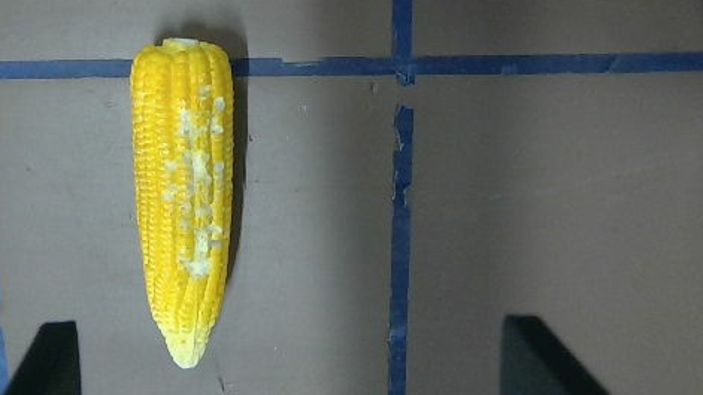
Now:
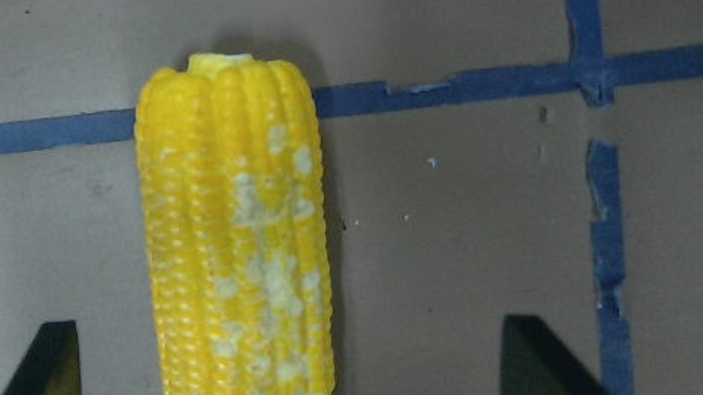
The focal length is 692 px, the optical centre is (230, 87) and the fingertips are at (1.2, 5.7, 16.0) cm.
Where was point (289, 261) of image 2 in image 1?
[206, 156]
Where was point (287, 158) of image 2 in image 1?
[209, 103]
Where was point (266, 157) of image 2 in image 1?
[197, 101]
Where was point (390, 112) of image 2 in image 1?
[282, 76]
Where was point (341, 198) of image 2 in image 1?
[249, 123]
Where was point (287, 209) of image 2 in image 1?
[207, 129]
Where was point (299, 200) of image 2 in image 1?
[214, 125]
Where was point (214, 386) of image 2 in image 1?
[161, 216]
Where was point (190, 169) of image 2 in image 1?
[156, 104]
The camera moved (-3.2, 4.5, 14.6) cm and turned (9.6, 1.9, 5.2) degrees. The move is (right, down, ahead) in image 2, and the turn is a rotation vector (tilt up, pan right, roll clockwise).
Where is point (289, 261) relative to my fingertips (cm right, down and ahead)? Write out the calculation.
Same point in image 1: (206, 156)
Lens distortion: small
Corrected for the turn = (206, 156) rotated by (-9.6, -1.9, -5.2) degrees = (194, 279)
Shift in x = 194 - 289 = -95 px
Pixels from centre = 194 - 230 = -36 px
Depth = (focal length × move right - pixels from centre × move ahead) / shift = (692 × (-3.2) - (-36) × 14.6) / (-95) = (-2214.4 - (-525.6)) / (-95) = -1688.8 / (-95) = 17.8 cm
Right of the camera = (x - centre x) × depth / focal length = (289 - 230) × 17.8 / 692 = 1.5 cm
Down from the camera = (y - centre y) × depth / focal length = (261 - 87) × 17.8 / 692 = 4.5 cm
Offset = (right, down, depth) - fingertips = (1.5, 4.5, 17.8) - (1.2, 5.7, 16.0) = (0.3, -1.2, 1.8) cm
Between the fingers? no
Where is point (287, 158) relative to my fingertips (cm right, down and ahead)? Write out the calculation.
Same point in image 1: (209, 103)
Lens distortion: small
Corrected for the turn = (209, 103) rotated by (-9.6, -1.9, -5.2) degrees = (192, 223)
Shift in x = 192 - 287 = -95 px
Pixels from centre = 192 - 230 = -38 px
Depth = (focal length × move right - pixels from centre × move ahead) / shift = (692 × (-3.2) - (-38) × 14.6) / (-95) = (-2214.4 - (-554.8)) / (-95) = -1659.6 / (-95) = 17.5 cm
Right of the camera = (x - centre x) × depth / focal length = (287 - 230) × 17.5 / 692 = 1.4 cm
Down from the camera = (y - centre y) × depth / focal length = (158 - 87) × 17.5 / 692 = 1.8 cm
Offset = (right, down, depth) - fingertips = (1.4, 1.8, 17.5) - (1.2, 5.7, 16.0) = (0.2, -3.9, 1.5) cm
Between the fingers? no
